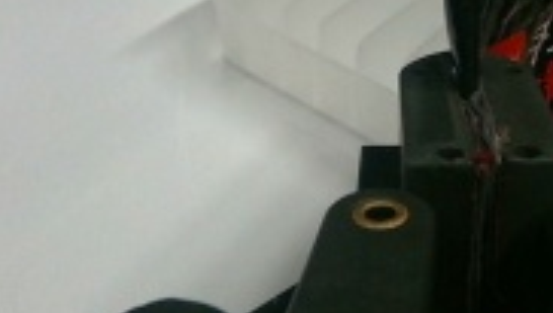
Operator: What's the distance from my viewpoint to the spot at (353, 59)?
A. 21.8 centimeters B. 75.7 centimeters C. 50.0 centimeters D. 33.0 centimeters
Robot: D
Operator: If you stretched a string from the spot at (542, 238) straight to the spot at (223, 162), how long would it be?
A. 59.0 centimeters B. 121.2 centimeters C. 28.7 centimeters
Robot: C
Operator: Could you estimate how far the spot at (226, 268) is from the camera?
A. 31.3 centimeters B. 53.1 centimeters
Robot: A
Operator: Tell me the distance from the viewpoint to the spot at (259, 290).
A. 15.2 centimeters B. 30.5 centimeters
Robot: B
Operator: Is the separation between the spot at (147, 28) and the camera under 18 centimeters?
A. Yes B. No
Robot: B
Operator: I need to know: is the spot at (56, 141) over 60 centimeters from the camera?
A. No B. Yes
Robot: A
